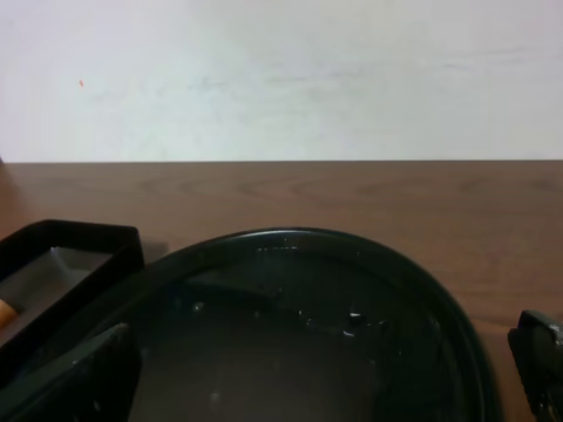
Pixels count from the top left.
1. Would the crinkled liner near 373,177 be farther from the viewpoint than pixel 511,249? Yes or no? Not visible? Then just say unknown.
unknown
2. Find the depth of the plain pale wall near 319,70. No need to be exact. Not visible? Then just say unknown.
22in.
